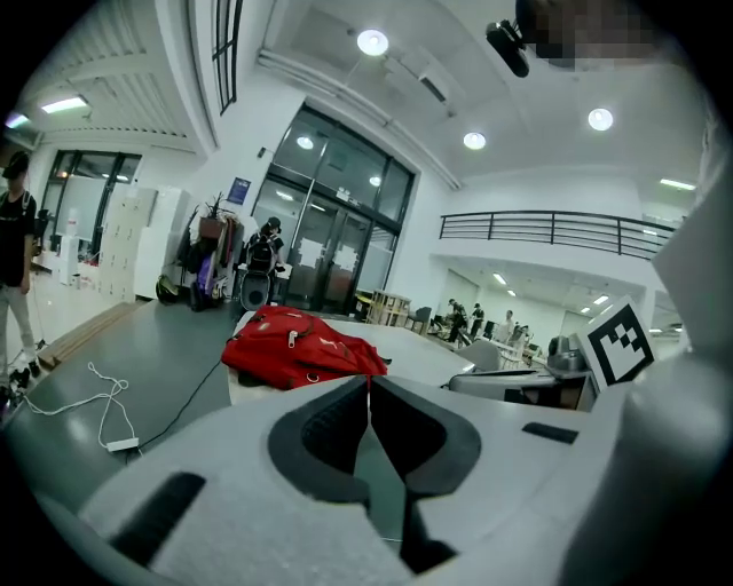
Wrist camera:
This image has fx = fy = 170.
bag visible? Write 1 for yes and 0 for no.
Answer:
1
